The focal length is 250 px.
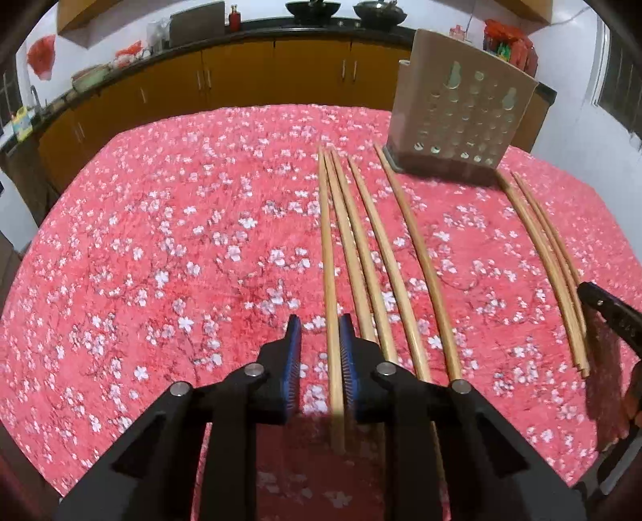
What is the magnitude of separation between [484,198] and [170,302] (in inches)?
11.51

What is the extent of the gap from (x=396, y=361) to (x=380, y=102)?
1.420 metres

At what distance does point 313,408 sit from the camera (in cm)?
10.4

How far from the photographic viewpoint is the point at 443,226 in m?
0.181

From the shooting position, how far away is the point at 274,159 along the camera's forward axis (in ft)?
0.743

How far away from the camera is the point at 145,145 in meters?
0.259

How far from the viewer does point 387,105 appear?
116.3cm

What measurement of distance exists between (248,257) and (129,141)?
0.347 m

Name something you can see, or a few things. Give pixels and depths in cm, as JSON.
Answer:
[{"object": "beige perforated utensil holder", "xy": [461, 108], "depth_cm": 16.0}, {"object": "red floral tablecloth", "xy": [160, 240], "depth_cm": 16.0}]

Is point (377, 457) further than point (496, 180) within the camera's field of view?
No

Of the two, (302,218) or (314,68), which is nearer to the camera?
(302,218)

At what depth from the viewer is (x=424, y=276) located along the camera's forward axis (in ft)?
0.501

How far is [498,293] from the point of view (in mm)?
146

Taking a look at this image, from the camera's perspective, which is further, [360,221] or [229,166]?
[229,166]

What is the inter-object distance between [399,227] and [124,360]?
0.211 m

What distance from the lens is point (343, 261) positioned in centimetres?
15.7

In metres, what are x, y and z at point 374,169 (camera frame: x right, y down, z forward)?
(0.052, -0.088, 0.224)

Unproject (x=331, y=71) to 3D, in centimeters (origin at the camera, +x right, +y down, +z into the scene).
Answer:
(5.7, -96.9, 99.8)
